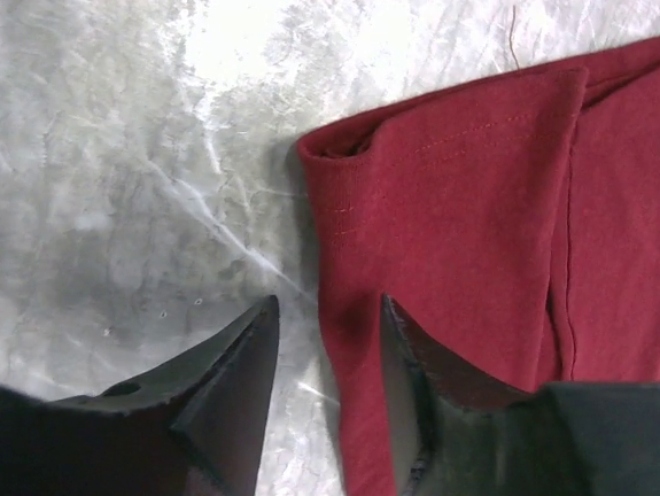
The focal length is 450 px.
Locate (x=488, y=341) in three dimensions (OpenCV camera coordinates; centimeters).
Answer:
(7.2, 4.2, 20.1)

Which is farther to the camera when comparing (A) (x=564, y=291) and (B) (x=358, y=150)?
(A) (x=564, y=291)

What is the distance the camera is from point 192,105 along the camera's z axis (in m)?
0.118

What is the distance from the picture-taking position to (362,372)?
0.174 meters

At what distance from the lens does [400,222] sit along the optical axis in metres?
0.154

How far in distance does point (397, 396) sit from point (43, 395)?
0.345 ft

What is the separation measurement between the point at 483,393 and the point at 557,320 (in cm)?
17.3

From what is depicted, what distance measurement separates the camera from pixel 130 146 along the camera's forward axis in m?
0.115

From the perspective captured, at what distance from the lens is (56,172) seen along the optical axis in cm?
11.1

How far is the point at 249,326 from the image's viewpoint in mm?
112

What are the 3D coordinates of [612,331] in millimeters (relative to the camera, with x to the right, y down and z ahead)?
(162, 48, 251)

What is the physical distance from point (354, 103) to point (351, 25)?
2.1cm

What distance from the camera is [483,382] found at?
3.00 inches

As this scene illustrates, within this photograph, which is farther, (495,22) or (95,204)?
(495,22)

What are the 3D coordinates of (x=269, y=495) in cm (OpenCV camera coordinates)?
(-2.6, 10.5, 19.0)

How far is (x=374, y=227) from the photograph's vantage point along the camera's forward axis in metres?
0.147

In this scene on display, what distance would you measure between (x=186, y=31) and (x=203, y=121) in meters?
0.022

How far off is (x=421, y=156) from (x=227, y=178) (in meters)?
0.063

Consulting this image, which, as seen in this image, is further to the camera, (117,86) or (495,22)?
(495,22)

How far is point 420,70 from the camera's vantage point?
5.55 inches

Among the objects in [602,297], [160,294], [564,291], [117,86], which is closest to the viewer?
[117,86]

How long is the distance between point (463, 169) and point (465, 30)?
0.045m

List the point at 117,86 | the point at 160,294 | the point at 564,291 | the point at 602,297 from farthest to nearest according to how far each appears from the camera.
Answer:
the point at 602,297 > the point at 564,291 > the point at 160,294 > the point at 117,86
